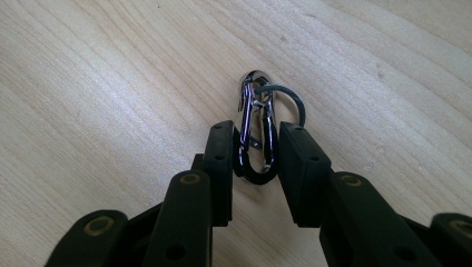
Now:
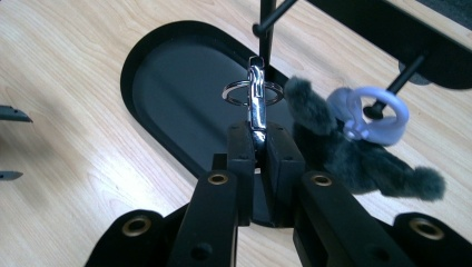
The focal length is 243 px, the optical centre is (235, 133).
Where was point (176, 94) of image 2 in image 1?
out of view
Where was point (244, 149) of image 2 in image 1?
on the gripper
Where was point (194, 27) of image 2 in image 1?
out of view
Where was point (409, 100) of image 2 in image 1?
out of view
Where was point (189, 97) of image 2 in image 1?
out of view
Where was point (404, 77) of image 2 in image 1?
moved
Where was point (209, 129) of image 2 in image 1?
out of view
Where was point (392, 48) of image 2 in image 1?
moved
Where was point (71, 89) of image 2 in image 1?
out of view
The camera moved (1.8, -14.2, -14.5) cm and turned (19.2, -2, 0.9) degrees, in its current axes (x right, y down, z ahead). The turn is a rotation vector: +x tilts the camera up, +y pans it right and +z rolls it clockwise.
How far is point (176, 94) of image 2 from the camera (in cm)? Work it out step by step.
Same point in image 1: out of view, so can't triangulate
Estimated depth ≈ 31.4 cm
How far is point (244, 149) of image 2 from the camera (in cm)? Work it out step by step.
Same point in image 1: it moves with the camera, so can't triangulate
Estimated depth ≈ 8.2 cm
